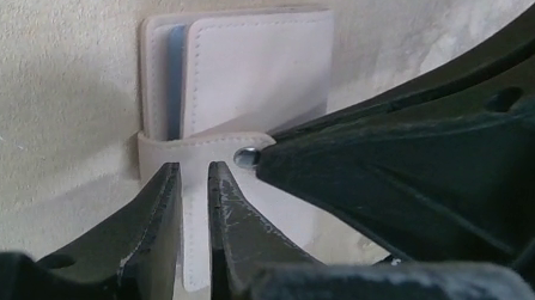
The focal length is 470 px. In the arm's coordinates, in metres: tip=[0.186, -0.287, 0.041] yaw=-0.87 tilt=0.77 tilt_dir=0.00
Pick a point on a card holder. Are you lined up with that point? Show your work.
Card holder: at (255, 72)
Spot straight below the gripper: (172, 156)
Error right in the picture ≈ 0.032 m
Error up in the picture ≈ 0.027 m
Picture right, in the arm's axes = (cos(yaw), sin(yaw)) = (cos(-0.87), sin(-0.87)) = (0.645, -0.764)
Picture up, in the arm's axes = (-sin(yaw), cos(yaw)) = (0.764, 0.645)
Move = error right × picture right + error up × picture up = 0.032 × (0.645, -0.764) + 0.027 × (0.764, 0.645) = (0.041, -0.007) m
Goal = tip + move = (0.186, -0.287) + (0.041, -0.007) = (0.227, -0.294) m
Distance to move = √(0.041² + (-0.007)²) = 0.042 m
Lined up (within 0.02 m)? 0.042 ≥ 0.02, so no
